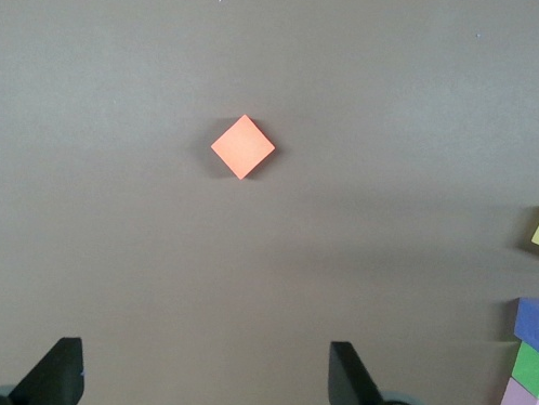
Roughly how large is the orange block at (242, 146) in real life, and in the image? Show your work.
Physical size ≈ 6.1 cm
Edges: (225, 162), (260, 131)
Size in pixels = √((260 - 225)² + (162 - 131)²) = 47 px
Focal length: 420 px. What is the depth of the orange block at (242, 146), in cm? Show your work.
Distance = focal length × physical size / size in pixels = 420 × 6.1 / 47 = 54.5 cm
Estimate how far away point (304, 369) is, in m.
0.660
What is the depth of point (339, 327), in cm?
64.8
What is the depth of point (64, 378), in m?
0.135
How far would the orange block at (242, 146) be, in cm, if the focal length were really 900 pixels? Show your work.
Distance = focal length × physical size / size in pixels = 900 × 6.1 / 47 = 116.8 cm
